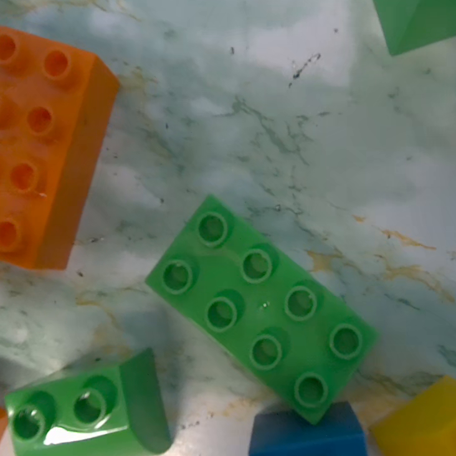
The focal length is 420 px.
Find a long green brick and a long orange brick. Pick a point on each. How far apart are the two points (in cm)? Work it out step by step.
Long green brick: pixel (286, 327), depth ≈ 12.2 cm
Long orange brick: pixel (45, 96), depth ≈ 12.6 cm
Difference across the image ≈ 9.7 cm
Depth difference = 12.6 − 12.2 = 0.4 cm
Distance = √(difference across the image² + depth difference²) = √(9.7² + 0.4²) = 9.7 cm
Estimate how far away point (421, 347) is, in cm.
14.0
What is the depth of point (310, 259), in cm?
14.2
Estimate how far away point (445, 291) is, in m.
0.14
